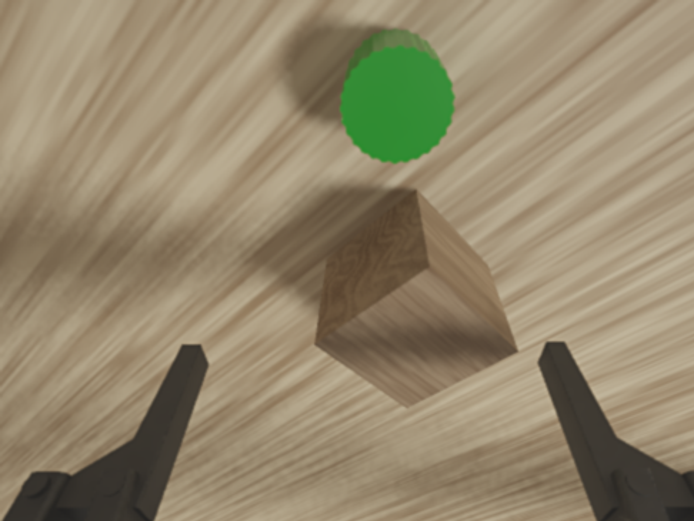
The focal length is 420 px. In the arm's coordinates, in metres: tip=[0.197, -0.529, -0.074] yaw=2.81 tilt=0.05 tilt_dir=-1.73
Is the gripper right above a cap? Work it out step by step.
Cap: pixel (396, 97)
Where the gripper would land: (372, 343)
Error right in the image ≈ 0.005 m
Error up in the image ≈ 0.060 m
Image right, in the arm's axes = (cos(yaw), sin(yaw)) = (cos(2.81), sin(2.81)) = (-0.946, 0.326)
Image up, in the arm's axes = (-sin(yaw), cos(yaw)) = (-0.326, -0.946)
Move = error right * image right + error up * image up = 0.005 * (-0.946, 0.326) + 0.060 * (-0.326, -0.946) = (-0.024, -0.055) m
Target = tip + move = (0.197, -0.529) + (-0.024, -0.055) = (0.173, -0.584) m
Length of the move = sqrt((-0.024)^2 + (-0.055)^2) = 0.060 m
Lined up (within 0.02 m)? 0.060 >= 0.02, so no
